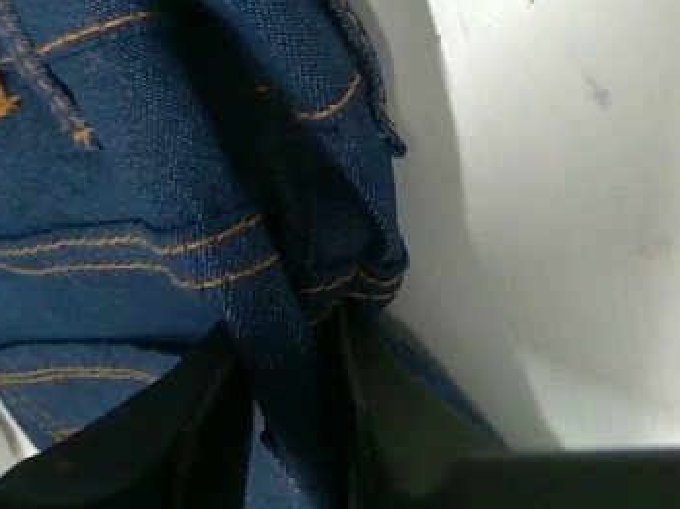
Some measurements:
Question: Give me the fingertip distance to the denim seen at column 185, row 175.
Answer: Around 4.4 centimetres.

